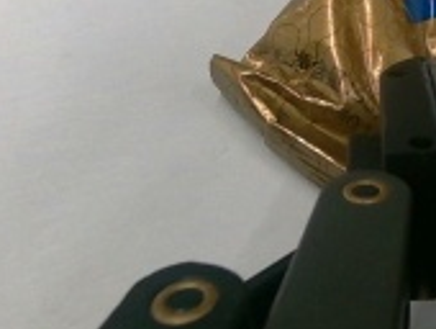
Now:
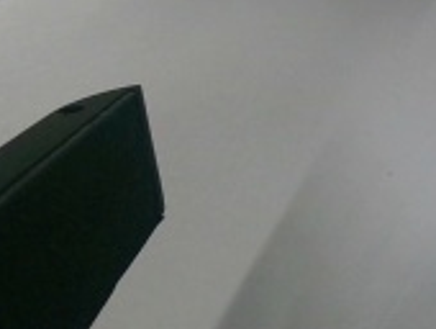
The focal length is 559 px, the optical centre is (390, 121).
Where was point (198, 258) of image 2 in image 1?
out of view
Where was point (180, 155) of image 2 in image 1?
hidden
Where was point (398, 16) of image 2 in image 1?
out of view
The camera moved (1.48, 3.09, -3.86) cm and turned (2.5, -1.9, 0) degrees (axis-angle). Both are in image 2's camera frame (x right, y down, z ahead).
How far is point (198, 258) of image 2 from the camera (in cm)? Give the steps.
In image 1: out of view, so can't triangulate
Estimated depth ≈ 12.6 cm
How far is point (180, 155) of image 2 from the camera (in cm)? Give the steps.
In image 1: hidden, so can't triangulate
Estimated depth ≈ 13.9 cm
